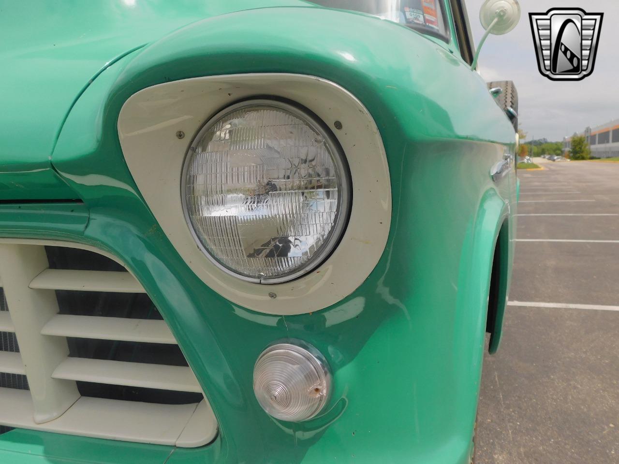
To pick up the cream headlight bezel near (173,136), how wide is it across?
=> 29.0 centimeters.
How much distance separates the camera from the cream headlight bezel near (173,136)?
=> 67.9 centimeters.
